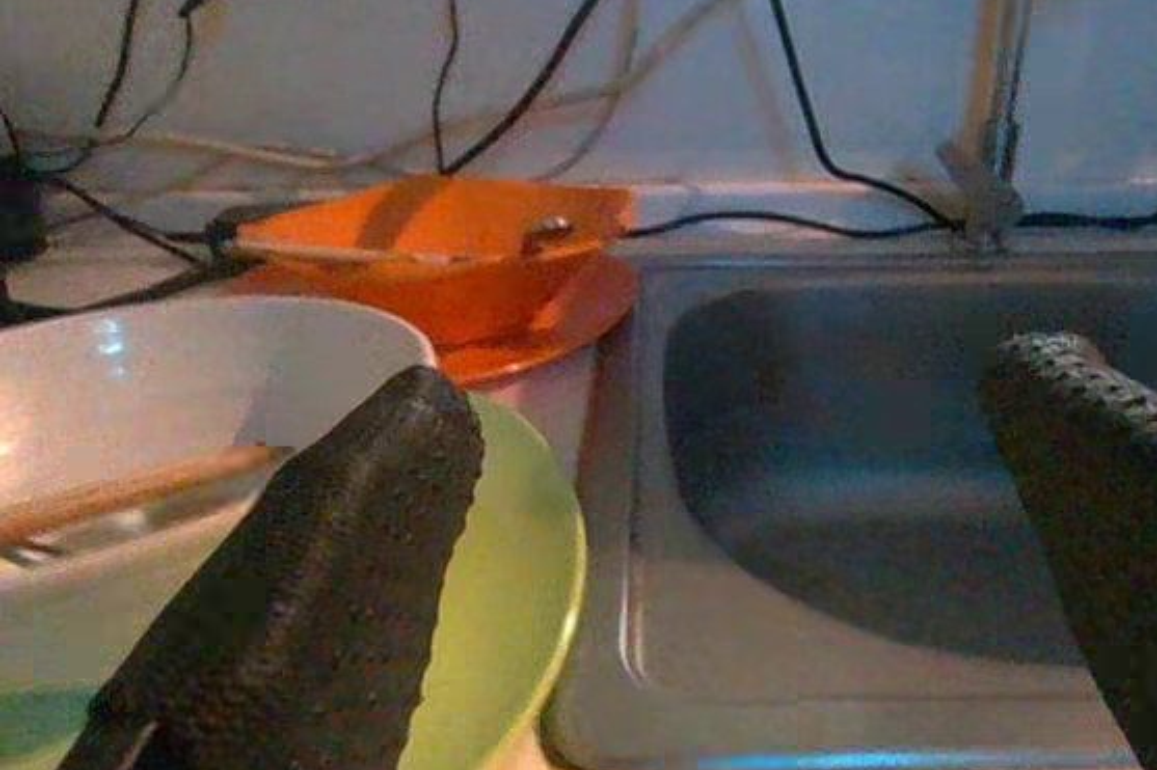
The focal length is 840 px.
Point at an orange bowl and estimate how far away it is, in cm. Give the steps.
Pixel: (482, 295)
Edges: (265, 249), (578, 269)
Size in the image = √((578 - 265)² + (269 - 249)²) = 314 px
Actual size ≈ 13.6 cm
Distance from the camera = focal length · actual size / size in the image = 840 · 13.6 / 314 = 36.4 cm
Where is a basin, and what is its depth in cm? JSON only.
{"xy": [773, 627], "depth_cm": 23.1}
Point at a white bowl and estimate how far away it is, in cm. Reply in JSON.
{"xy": [113, 393], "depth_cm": 25.6}
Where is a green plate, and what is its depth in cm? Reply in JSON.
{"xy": [509, 607], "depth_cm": 22.2}
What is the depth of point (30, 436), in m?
0.241
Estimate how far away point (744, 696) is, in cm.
20.7
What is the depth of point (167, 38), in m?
0.533
